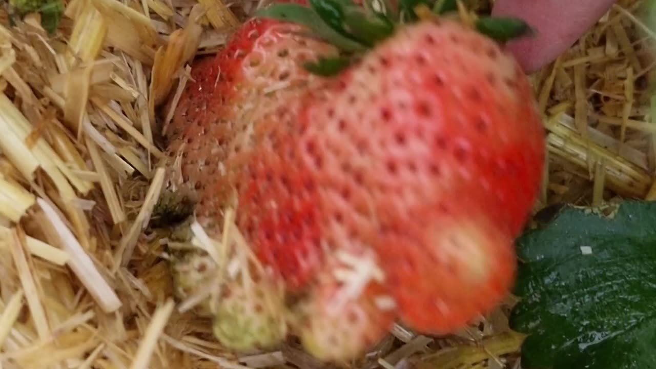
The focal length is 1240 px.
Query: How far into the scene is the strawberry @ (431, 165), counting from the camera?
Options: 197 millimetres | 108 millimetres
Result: 197 millimetres
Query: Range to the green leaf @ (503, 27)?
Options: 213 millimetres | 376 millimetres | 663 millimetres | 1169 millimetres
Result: 213 millimetres
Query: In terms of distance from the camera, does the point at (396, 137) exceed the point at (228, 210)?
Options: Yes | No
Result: No
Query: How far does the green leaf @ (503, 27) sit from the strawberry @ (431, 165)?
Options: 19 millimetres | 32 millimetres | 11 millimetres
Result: 32 millimetres
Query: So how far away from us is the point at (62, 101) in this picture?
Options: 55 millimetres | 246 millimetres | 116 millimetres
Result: 246 millimetres
